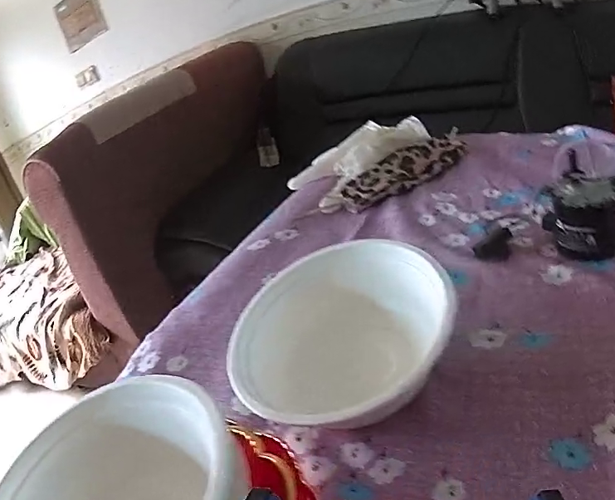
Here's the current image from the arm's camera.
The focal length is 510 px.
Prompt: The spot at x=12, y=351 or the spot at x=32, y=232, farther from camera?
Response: The spot at x=32, y=232.

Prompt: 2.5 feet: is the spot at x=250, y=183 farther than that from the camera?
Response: Yes.

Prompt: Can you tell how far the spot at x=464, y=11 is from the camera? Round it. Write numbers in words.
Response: Five feet.

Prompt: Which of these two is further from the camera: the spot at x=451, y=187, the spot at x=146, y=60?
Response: The spot at x=146, y=60.

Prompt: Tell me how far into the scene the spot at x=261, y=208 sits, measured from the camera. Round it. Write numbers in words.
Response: Five feet.

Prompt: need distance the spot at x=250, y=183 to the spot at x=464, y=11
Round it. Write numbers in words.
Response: Three feet.

